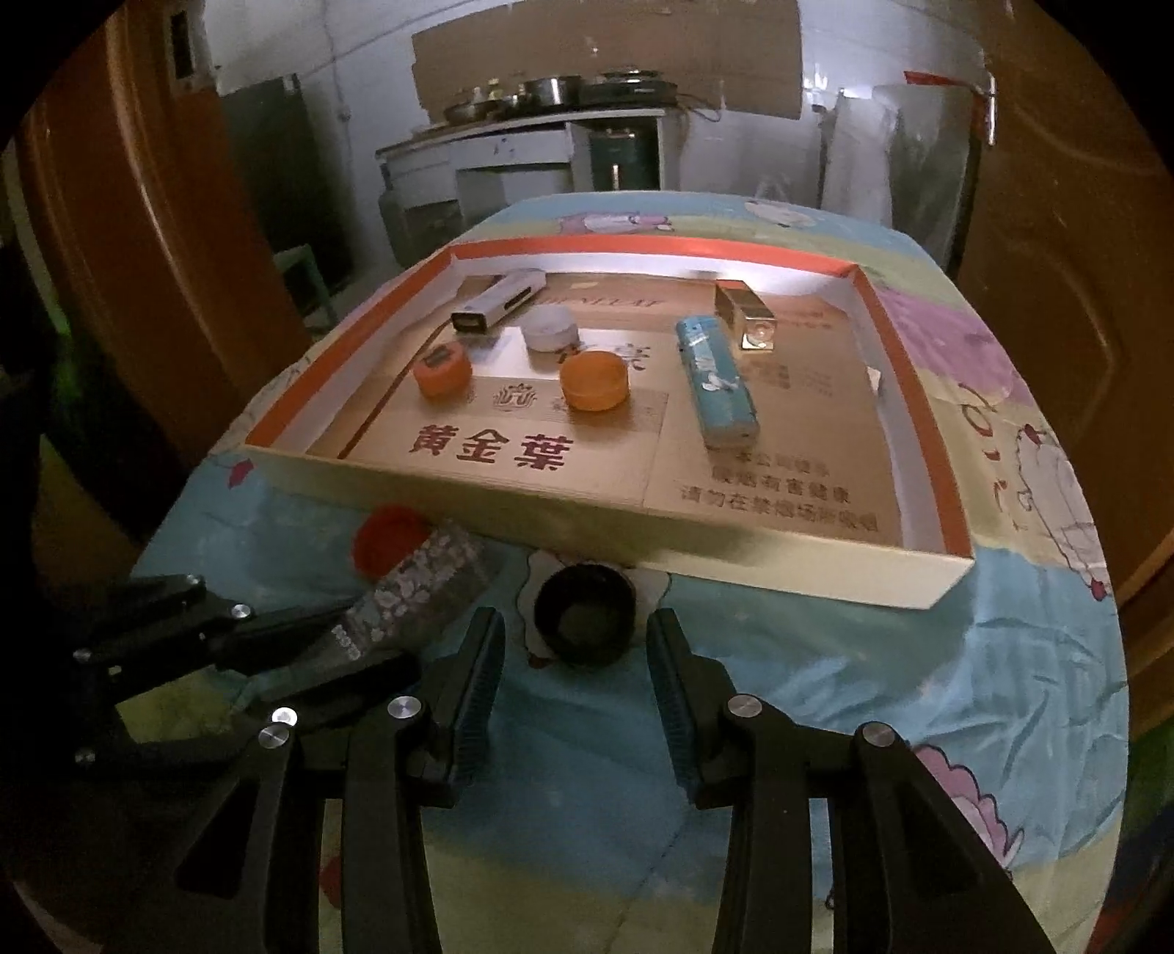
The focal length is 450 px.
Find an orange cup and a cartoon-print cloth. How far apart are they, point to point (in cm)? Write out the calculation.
Orange cup: at (593, 379), depth ≈ 19.4 cm
Cartoon-print cloth: at (572, 846), depth ≈ 9.6 cm
Gap in the image plane ≈ 14.7 cm
Depth gap = 19.4 − 9.6 = 9.8 cm
Straight-line distance = √(gap in the image plane² + depth gap²) = √(14.7² + 9.8²) = 17.7 cm
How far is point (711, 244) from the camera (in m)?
0.26
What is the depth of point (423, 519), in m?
0.16
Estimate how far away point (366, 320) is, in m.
0.24
